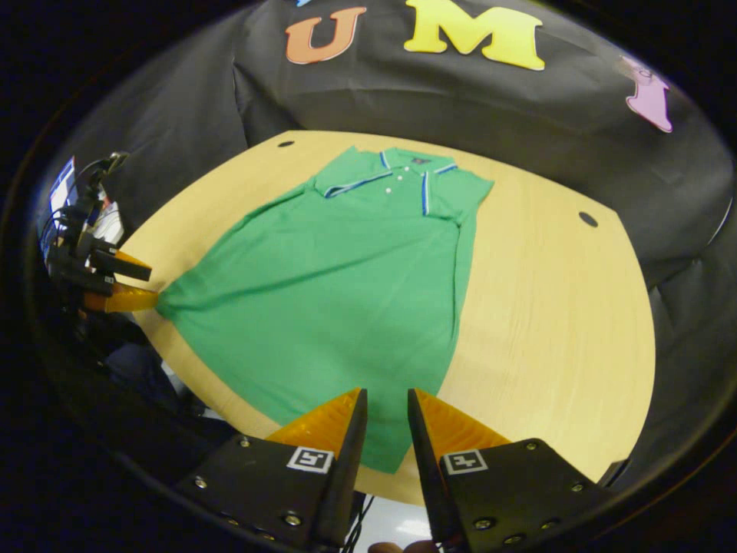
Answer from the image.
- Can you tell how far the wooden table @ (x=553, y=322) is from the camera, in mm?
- 232 millimeters.
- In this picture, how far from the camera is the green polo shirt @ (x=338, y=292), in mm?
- 277 millimeters from the camera.
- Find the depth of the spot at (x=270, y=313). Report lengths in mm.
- Approximately 263 millimeters.
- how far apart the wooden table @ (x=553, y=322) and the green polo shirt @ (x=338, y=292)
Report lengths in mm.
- Straight line: 264 millimeters.
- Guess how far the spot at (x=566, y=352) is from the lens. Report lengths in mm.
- 205 millimeters.
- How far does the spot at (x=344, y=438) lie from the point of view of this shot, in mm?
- Maybe 83 millimeters.
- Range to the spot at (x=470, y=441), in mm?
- Around 74 millimeters.
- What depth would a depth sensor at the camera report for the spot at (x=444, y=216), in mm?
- Roughly 352 millimeters from the viewpoint.
